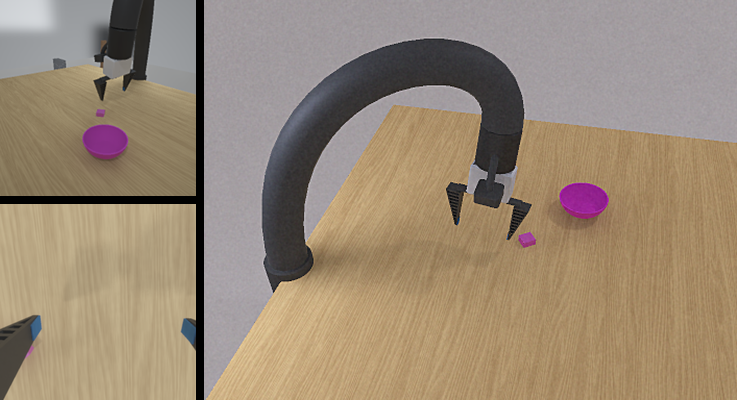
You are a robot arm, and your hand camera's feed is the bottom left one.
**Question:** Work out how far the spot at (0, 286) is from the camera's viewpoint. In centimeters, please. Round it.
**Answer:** about 14 centimeters

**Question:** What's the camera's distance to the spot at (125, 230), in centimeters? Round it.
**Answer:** about 15 centimeters

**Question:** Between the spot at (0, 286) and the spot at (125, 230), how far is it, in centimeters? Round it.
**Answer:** about 12 centimeters

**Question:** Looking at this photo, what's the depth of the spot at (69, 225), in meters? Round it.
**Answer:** about 0.14 meters

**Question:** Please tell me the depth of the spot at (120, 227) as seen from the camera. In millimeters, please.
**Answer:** about 145 millimeters

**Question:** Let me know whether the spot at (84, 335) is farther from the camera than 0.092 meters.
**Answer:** yes

